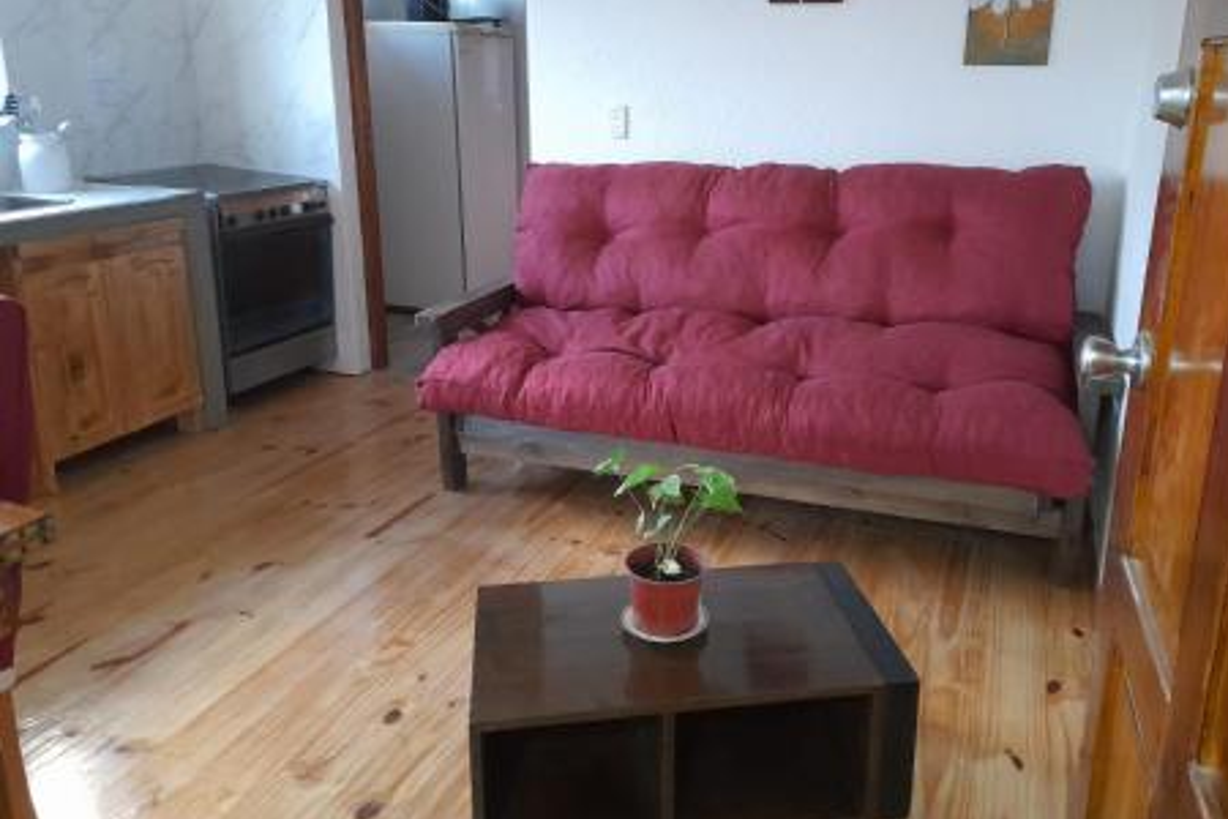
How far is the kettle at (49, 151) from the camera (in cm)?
312.5
